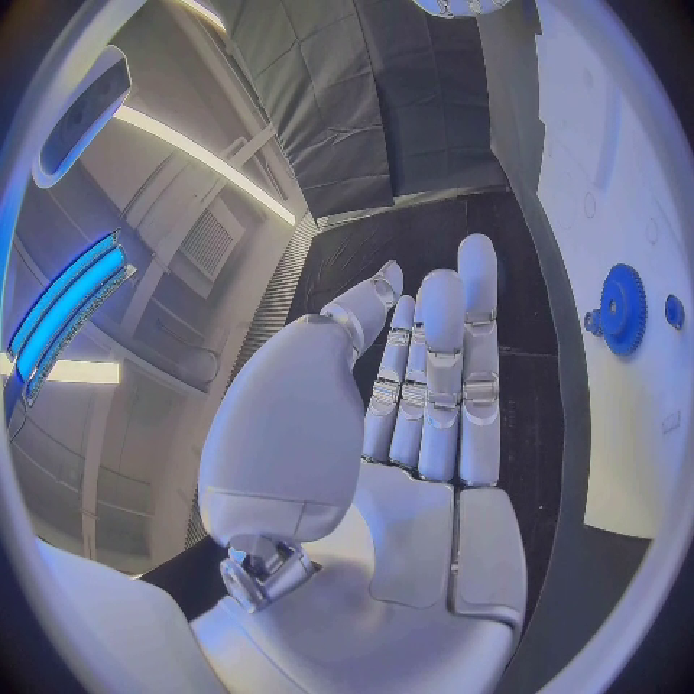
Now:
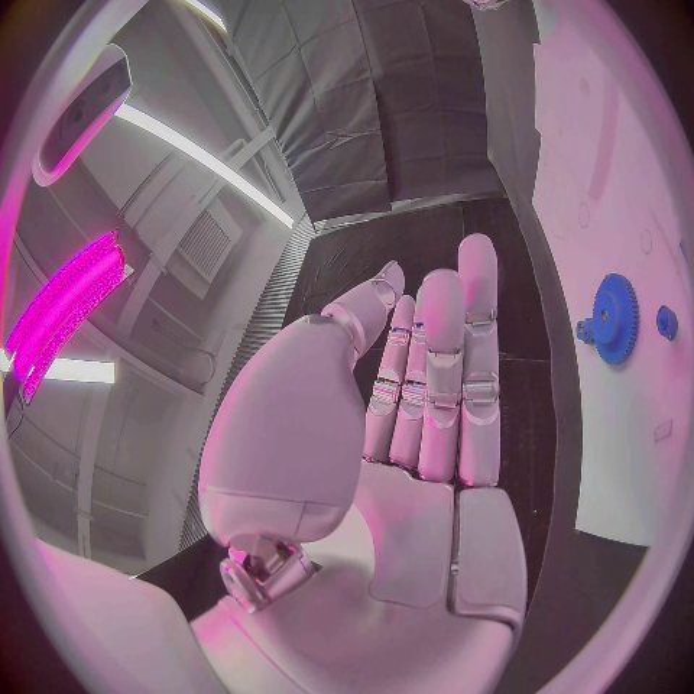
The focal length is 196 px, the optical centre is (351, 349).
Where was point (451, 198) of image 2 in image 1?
[455, 192]
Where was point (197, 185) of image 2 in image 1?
[198, 185]
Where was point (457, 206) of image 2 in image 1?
[461, 199]
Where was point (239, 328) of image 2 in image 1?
[242, 327]
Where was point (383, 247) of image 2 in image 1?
[387, 243]
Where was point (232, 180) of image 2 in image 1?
[233, 178]
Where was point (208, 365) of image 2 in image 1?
[213, 363]
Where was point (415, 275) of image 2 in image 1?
[417, 272]
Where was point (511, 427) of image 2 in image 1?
[516, 423]
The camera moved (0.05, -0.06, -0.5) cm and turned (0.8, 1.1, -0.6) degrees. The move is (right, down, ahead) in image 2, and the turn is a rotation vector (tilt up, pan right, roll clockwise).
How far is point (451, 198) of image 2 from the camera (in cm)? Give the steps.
Match in image 1: (455, 192)
Lens distortion: too large to triangulate
Depth by eye ≈ 104.5 cm
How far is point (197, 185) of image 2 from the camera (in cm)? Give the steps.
Match in image 1: (198, 185)
Lens distortion: too large to triangulate
Depth by eye ≈ 131.1 cm
